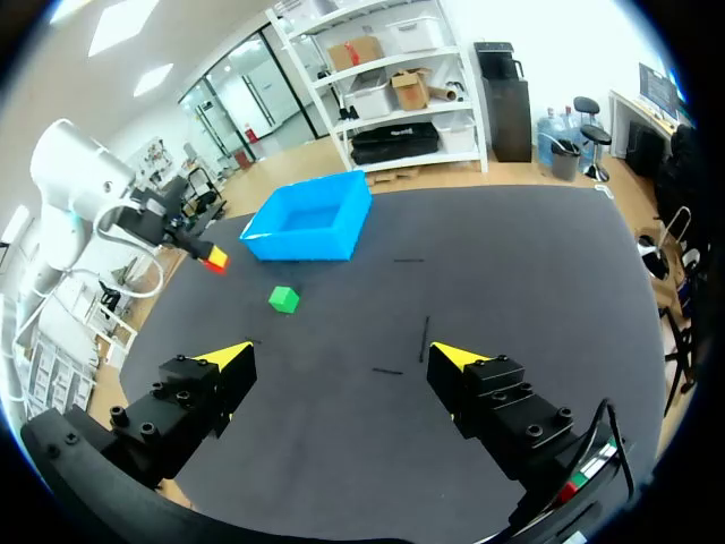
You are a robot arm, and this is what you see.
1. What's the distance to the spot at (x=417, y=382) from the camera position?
approximately 23 cm
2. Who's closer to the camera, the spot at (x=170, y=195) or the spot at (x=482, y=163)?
the spot at (x=170, y=195)
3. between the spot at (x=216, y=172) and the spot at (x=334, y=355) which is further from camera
the spot at (x=216, y=172)
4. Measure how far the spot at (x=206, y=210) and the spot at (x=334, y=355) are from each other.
approximately 381 cm
